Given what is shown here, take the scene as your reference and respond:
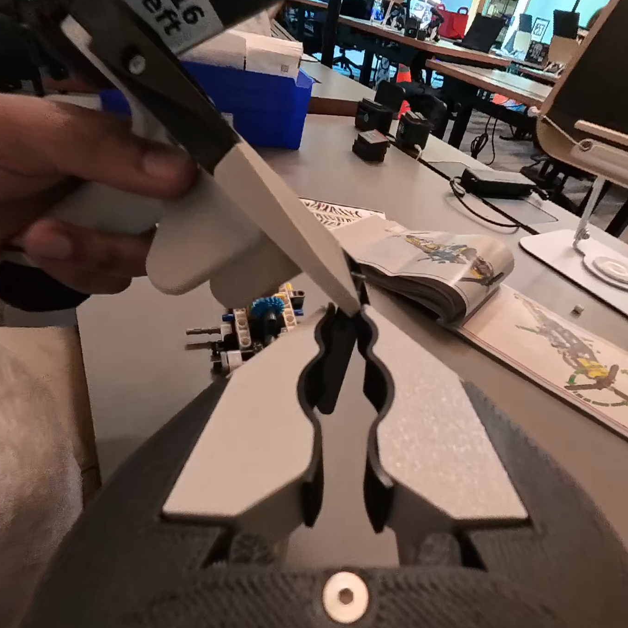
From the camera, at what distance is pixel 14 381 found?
6.43 inches

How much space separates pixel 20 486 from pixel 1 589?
34mm

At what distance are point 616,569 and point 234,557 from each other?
0.06m

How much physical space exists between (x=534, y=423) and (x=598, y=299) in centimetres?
26.3

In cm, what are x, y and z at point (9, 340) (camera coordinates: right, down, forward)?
(-20.3, 2.0, 27.4)

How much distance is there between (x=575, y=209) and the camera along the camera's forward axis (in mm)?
2368

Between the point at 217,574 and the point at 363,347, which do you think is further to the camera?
the point at 363,347

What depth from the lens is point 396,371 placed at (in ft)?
0.31

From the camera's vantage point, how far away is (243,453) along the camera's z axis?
0.244 ft

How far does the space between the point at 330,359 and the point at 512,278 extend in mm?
374

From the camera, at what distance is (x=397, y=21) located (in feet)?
9.13

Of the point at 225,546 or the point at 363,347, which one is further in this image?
the point at 363,347

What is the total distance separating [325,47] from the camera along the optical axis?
64.05 inches

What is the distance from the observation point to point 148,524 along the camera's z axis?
0.06 meters

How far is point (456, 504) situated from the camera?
0.200 ft

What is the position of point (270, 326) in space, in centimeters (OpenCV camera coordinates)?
(-2.6, 1.0, 24.4)
